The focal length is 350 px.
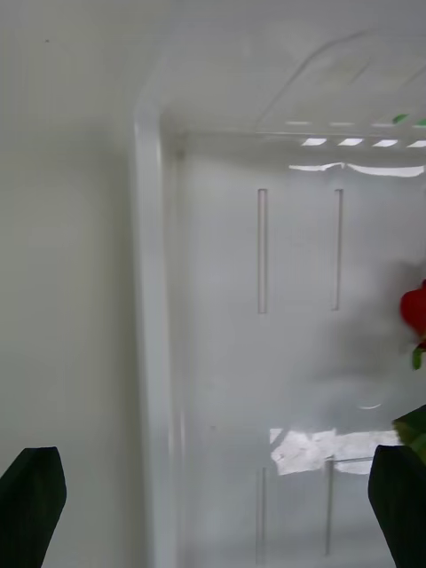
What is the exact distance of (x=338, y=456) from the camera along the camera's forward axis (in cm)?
23.6

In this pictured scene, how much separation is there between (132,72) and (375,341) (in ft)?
0.722

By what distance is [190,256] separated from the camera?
0.206 metres

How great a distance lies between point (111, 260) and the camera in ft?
0.675

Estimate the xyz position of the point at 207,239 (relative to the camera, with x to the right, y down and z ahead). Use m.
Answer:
(-0.001, -0.027, 0.206)

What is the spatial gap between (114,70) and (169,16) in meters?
0.043

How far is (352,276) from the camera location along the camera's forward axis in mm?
219

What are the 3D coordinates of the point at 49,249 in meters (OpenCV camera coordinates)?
(-0.092, -0.021, 0.201)

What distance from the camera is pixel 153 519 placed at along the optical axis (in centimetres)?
18.8

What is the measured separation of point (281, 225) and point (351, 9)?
13.2cm

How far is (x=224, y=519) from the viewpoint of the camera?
23.2 centimetres

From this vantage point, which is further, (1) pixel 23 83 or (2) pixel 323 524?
(2) pixel 323 524

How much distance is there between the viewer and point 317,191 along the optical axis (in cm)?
20.8

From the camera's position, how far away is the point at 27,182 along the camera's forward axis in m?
0.195

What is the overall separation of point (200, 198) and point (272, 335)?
9.4 cm

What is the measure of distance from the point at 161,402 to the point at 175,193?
0.116 meters

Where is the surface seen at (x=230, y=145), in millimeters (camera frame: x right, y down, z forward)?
(12, -80, 199)

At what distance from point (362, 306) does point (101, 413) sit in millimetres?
178

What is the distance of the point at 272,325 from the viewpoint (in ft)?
0.711
